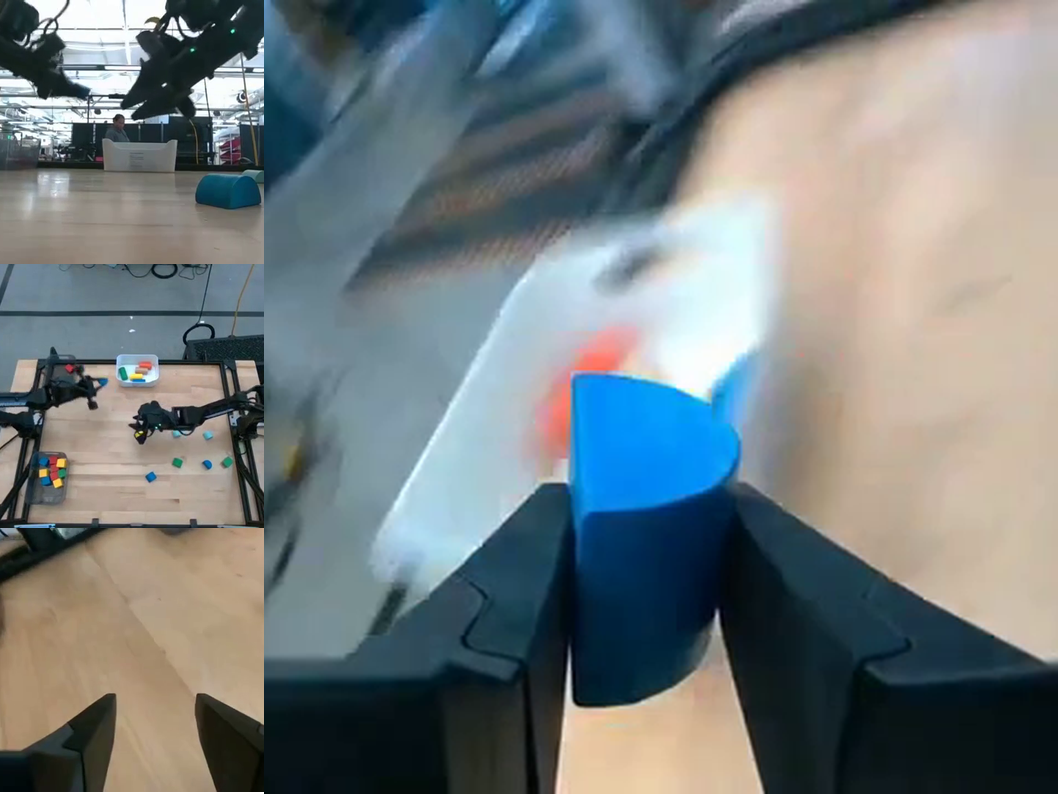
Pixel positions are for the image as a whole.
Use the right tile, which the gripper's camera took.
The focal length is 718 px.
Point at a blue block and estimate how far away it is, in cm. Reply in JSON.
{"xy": [648, 518], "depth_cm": 8.7}
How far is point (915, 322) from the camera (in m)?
0.338
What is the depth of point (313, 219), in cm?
426.0
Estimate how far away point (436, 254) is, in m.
2.995
